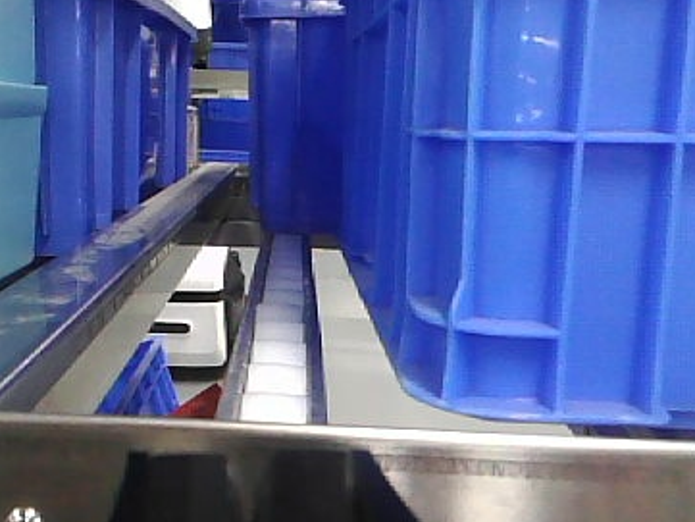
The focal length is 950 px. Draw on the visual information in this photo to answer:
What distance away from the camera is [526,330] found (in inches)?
11.44

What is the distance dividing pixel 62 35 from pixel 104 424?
36.0 centimetres

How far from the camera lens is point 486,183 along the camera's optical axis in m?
0.29

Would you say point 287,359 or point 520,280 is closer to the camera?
point 520,280

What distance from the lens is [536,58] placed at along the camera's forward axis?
0.926 feet

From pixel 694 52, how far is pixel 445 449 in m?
0.14

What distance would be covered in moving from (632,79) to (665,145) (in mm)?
21

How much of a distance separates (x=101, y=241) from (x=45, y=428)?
0.935 feet

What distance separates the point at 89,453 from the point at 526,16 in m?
0.17

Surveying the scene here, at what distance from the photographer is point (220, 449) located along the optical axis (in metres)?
0.23

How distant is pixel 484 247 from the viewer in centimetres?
29.4

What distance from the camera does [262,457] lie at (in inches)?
8.93

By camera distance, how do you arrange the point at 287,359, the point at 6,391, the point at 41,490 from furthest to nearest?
1. the point at 287,359
2. the point at 6,391
3. the point at 41,490

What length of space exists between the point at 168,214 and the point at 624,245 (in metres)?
0.38

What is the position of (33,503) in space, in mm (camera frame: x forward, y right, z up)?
(219, -74, -57)

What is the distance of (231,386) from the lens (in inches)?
13.90

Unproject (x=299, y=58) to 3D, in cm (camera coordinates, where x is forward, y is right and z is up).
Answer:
(69.3, -3.5, 14.8)

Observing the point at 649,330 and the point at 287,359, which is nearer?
the point at 649,330

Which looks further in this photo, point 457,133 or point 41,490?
point 457,133

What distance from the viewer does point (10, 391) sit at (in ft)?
0.90

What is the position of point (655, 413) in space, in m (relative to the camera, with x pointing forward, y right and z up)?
(0.295, 0.090, -0.045)

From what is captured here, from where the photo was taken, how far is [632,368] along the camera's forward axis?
299 mm

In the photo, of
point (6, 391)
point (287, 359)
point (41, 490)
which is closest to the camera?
point (41, 490)
